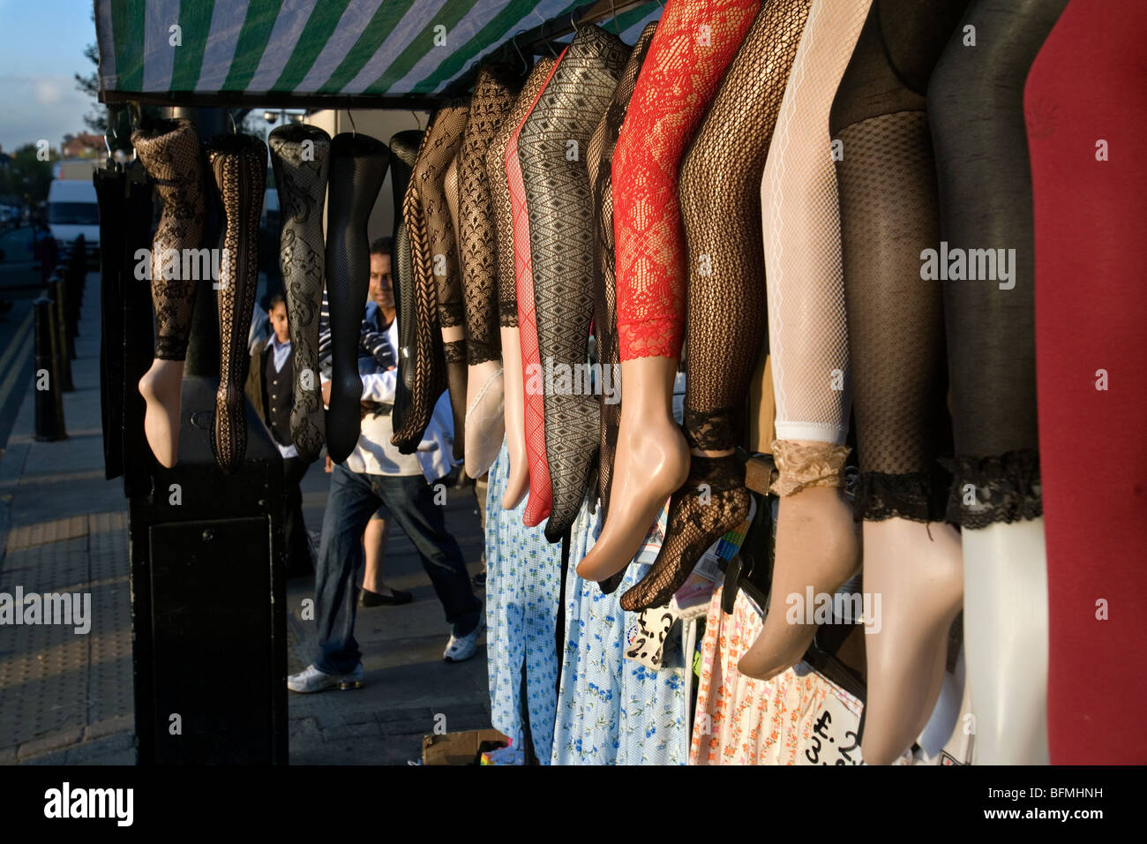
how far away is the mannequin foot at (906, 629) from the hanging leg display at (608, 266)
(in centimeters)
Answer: My estimate is 63.8 cm.
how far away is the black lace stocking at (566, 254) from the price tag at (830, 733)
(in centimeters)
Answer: My estimate is 79.0 cm.
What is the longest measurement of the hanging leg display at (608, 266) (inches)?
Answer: around 29.2 in
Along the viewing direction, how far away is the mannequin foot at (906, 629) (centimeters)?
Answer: I'd estimate 163.9 cm.
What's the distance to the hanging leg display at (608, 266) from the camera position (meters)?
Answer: That's 2.013 m.
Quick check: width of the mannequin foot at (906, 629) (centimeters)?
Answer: Somewhere near 8.4 cm.
